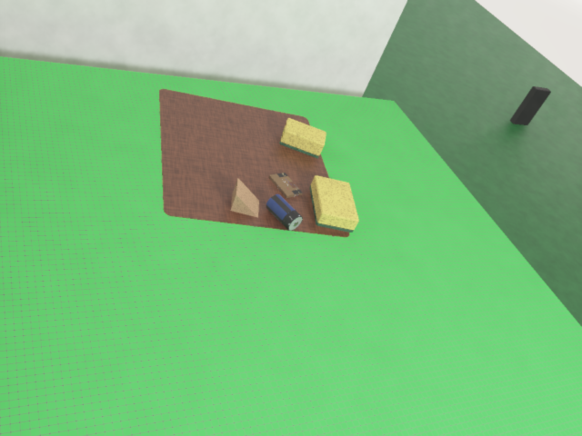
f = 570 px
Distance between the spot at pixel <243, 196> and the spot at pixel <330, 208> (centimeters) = 16.1
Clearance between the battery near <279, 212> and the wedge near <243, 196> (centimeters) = 1.3
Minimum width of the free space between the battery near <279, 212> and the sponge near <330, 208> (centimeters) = 3.8
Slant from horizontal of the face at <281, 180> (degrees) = 1
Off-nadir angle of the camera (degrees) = 52
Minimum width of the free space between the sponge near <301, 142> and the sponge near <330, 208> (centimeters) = 10.4
